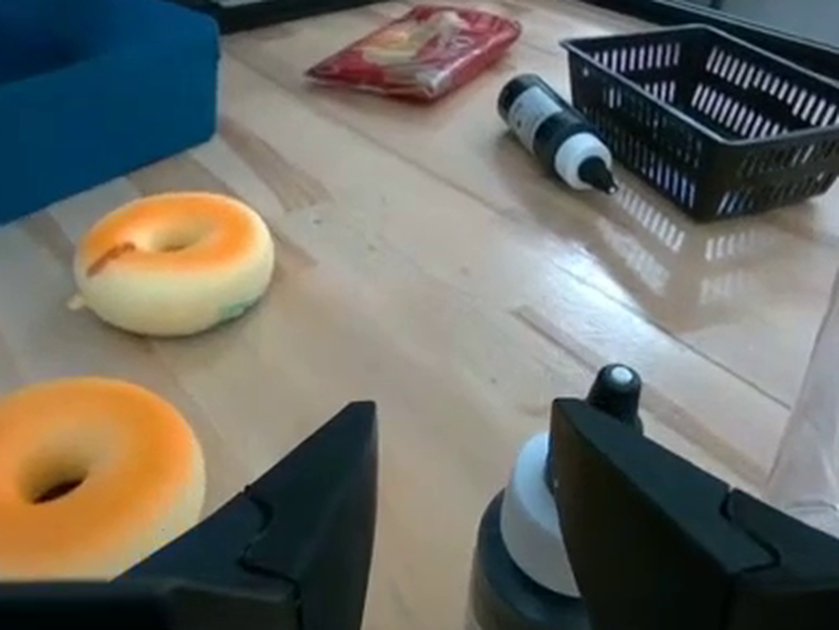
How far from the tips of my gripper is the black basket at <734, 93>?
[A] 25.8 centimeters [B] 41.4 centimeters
[B]
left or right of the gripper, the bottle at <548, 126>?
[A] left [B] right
[B]
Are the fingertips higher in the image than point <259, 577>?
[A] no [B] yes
[B]
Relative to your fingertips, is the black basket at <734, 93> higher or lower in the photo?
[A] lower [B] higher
[B]
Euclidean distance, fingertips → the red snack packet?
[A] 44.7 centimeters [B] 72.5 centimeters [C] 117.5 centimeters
[A]
